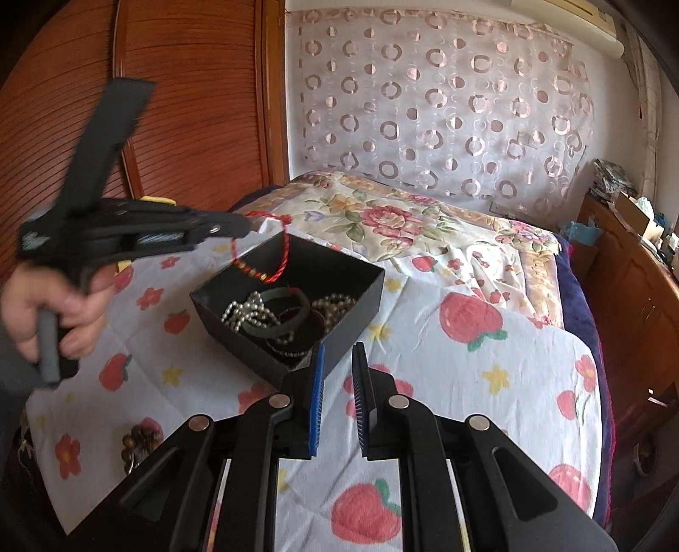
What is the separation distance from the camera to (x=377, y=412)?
0.256 ft

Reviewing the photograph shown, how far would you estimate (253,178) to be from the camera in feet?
3.866

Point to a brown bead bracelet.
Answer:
[140,442]

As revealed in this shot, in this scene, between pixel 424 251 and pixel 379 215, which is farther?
pixel 379 215

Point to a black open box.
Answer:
(361, 293)

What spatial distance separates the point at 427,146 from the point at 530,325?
5.916 ft

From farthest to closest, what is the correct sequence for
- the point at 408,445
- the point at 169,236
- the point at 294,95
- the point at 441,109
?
1. the point at 294,95
2. the point at 441,109
3. the point at 169,236
4. the point at 408,445

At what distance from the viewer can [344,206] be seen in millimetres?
1089

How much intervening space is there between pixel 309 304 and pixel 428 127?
185.7cm

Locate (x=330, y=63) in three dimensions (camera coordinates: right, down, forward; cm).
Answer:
(-5.9, -171.6, 147.1)

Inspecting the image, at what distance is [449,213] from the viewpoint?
3.580 feet

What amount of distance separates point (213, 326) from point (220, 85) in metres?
1.088

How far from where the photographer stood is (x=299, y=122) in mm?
1904

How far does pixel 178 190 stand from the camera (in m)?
0.813

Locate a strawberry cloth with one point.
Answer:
[467, 365]

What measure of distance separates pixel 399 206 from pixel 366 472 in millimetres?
1132

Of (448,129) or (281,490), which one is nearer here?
(281,490)

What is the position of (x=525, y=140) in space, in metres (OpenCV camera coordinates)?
(1.288, -1.007, 1.247)

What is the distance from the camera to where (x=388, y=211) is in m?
1.080

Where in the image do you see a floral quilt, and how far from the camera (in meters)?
(403,225), 0.990 meters

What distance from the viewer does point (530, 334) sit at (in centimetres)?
23.4

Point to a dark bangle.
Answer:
(293, 306)

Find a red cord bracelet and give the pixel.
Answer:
(280, 259)
